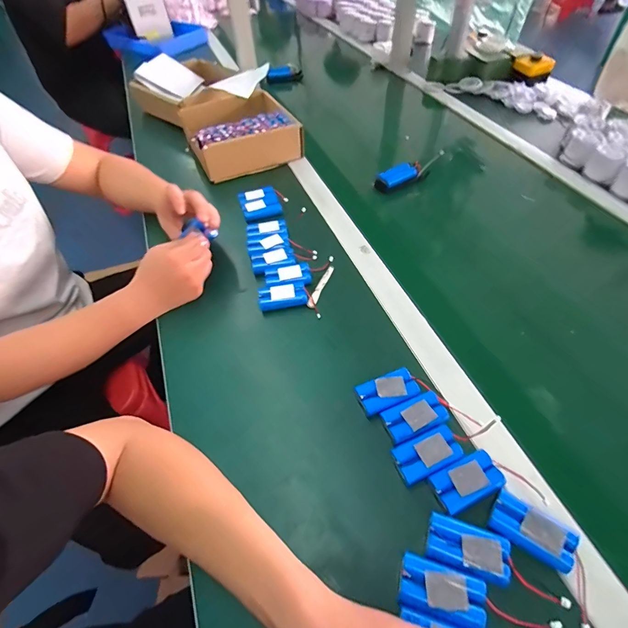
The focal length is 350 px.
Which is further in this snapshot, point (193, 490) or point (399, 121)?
point (399, 121)

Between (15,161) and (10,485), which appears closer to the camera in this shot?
(10,485)

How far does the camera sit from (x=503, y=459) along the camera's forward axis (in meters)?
0.346

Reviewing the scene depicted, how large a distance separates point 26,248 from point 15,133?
0.640ft

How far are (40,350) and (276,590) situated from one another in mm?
400

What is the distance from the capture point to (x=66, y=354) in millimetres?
459

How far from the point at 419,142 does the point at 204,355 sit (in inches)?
42.02

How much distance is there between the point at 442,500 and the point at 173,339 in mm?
376

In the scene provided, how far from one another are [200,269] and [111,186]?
0.354m

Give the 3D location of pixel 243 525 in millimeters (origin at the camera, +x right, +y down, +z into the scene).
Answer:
(-56, 170, 285)

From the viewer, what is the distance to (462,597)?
281mm

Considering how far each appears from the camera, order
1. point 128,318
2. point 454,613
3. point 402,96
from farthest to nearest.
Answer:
point 402,96, point 128,318, point 454,613

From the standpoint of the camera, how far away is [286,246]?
55.3cm

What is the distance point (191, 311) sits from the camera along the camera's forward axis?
0.512 m

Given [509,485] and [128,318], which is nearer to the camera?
[509,485]

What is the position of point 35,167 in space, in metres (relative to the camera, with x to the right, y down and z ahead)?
(-0.466, -0.244, 0.592)

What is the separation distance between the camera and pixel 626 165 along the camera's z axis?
1.997ft

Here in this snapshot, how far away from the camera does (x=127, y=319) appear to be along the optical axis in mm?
479

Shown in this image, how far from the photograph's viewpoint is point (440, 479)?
337mm

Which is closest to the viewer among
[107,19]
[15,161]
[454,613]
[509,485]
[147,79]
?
[454,613]

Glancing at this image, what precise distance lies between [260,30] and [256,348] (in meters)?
2.633

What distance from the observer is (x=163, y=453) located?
1.064 ft

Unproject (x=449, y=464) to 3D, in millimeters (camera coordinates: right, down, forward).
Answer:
(132, 146, 344)
